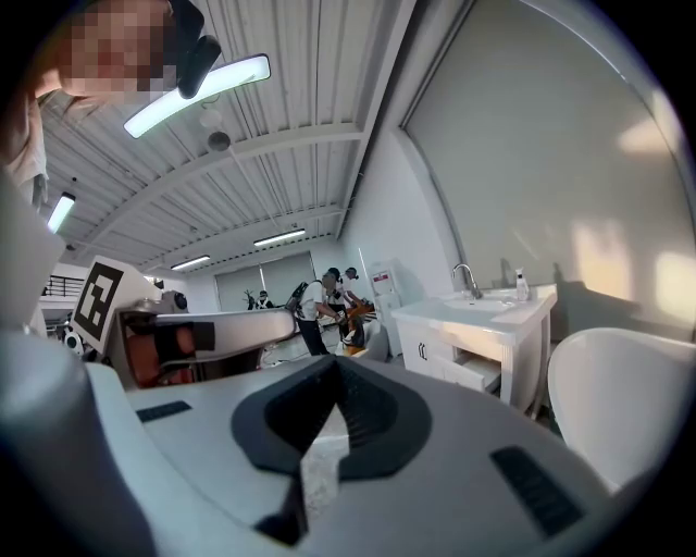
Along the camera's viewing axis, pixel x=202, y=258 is 3138 mm out.
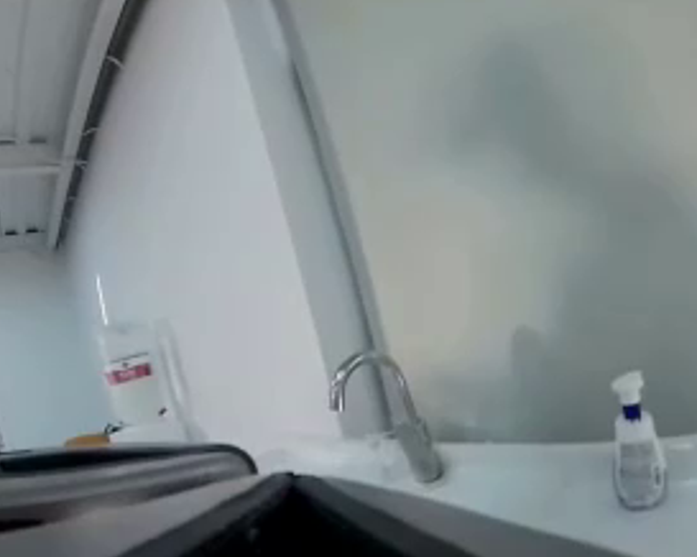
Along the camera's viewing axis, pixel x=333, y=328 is 953 mm out.
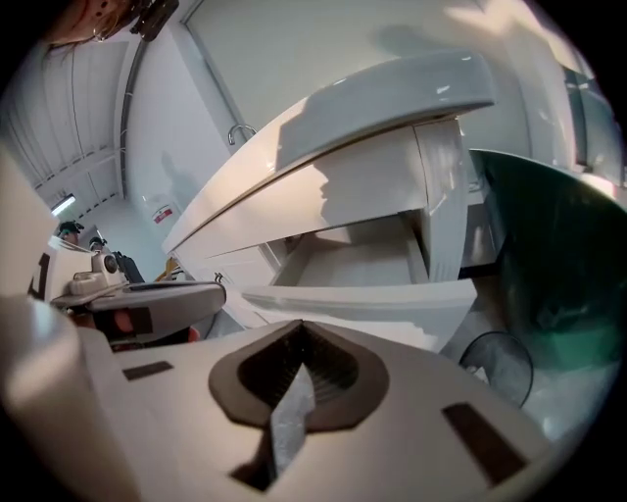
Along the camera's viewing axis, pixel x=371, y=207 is 168 mm out.
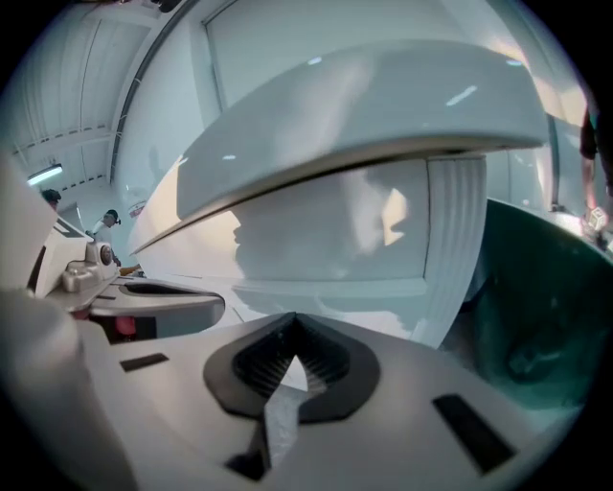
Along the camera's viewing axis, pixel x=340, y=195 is 93 mm out.
